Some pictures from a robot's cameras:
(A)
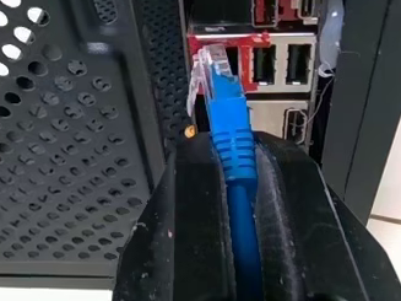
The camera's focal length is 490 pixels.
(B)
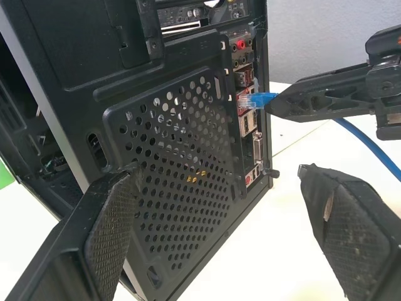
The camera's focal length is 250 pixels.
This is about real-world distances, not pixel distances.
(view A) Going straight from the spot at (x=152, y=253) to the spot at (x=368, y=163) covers 10.1 cm.
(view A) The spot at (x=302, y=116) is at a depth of 13.3 cm.
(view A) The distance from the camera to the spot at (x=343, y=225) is 6.8 cm.
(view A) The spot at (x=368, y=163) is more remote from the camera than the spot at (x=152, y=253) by 8.3 cm.
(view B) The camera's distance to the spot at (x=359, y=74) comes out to 13.9 cm.
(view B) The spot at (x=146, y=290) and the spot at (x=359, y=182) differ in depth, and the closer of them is the spot at (x=359, y=182).
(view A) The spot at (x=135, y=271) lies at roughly 6.4 cm from the camera.
